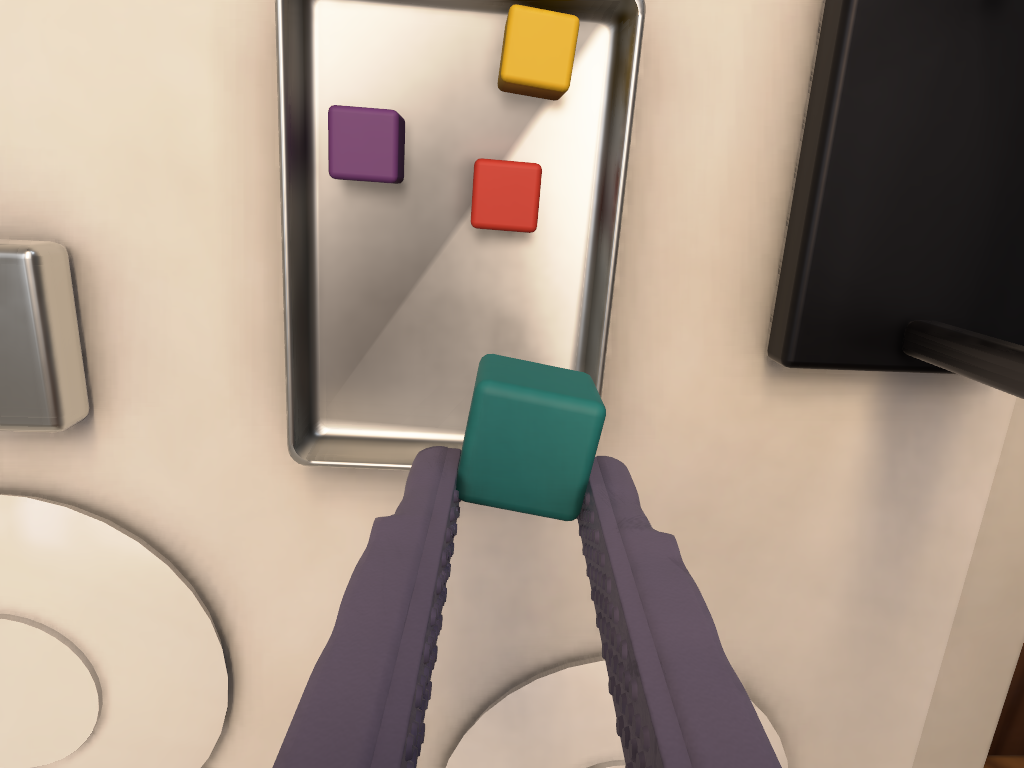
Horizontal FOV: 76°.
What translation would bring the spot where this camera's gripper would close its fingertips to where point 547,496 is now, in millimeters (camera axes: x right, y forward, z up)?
(6, -18, -1)

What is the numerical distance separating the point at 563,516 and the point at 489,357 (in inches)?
1.70

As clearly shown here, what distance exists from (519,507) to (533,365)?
0.036m

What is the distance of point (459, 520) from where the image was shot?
0.369 m

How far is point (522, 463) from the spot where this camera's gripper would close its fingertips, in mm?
21

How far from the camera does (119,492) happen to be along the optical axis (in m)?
0.353

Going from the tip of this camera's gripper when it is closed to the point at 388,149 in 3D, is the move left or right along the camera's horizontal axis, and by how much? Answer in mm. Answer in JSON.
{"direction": "left", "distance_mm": 55}

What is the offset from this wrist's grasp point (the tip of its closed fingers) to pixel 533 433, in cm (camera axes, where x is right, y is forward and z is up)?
(0.3, -2.2, 1.4)

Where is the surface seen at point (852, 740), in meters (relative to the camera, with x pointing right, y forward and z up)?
(0.224, 0.430, -0.235)

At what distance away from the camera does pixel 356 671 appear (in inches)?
3.39

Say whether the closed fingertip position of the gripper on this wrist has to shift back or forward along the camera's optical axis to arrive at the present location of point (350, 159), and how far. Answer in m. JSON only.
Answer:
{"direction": "forward", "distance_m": 0.113}

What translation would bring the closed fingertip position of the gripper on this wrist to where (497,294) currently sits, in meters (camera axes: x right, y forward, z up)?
(-0.009, 0.163, 0.070)

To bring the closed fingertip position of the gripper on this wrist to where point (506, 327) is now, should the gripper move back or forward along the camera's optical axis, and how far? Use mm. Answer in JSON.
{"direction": "forward", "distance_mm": 169}

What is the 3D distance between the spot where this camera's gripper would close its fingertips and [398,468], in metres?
0.165

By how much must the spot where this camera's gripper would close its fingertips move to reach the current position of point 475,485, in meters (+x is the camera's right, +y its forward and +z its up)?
(-0.010, -0.018, 0.002)

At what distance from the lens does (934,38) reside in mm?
287

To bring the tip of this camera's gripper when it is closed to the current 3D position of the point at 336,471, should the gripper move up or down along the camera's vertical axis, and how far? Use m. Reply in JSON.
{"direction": "down", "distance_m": 0.023}

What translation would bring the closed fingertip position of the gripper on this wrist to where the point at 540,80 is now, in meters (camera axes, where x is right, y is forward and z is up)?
(0.010, 0.109, 0.152)

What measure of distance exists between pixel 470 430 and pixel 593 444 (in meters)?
0.028

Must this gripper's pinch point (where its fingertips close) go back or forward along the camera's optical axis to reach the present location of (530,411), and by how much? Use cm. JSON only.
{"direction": "back", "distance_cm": 2.3}
